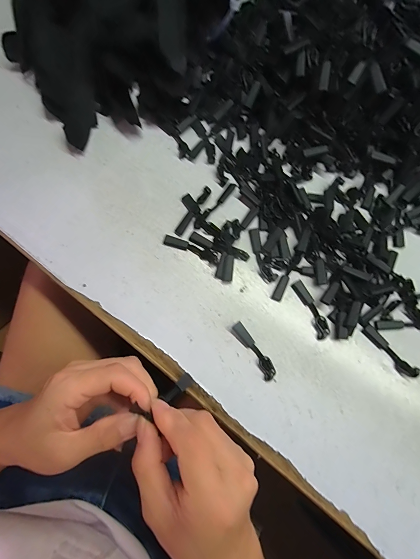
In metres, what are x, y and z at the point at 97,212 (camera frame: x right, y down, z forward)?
(-0.110, -0.065, 0.291)

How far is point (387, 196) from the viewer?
0.30 m

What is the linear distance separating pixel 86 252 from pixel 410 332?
303 millimetres

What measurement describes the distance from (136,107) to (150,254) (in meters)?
0.16

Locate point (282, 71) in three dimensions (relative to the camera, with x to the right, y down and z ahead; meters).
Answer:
(0.068, -0.196, 0.290)

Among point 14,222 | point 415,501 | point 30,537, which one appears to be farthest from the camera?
point 14,222

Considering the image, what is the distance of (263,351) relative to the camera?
263 millimetres

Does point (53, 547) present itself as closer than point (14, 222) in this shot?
Yes

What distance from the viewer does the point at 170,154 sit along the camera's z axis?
0.31m

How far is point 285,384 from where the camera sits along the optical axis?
0.844 ft

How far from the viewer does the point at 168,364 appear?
0.26 meters

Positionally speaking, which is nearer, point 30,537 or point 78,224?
point 30,537

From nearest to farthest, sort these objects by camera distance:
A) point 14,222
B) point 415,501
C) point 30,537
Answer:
point 30,537 → point 415,501 → point 14,222

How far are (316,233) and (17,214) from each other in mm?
288

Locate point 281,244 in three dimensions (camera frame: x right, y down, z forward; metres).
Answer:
(0.066, -0.032, 0.281)

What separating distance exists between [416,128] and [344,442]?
27.8 cm

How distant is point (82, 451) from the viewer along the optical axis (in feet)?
0.62

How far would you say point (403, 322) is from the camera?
0.27 m

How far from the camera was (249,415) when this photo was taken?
0.25 m

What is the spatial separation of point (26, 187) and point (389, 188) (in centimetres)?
36.3

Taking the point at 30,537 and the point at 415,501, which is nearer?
the point at 30,537

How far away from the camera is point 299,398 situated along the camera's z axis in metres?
0.26

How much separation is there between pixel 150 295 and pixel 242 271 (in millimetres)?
88
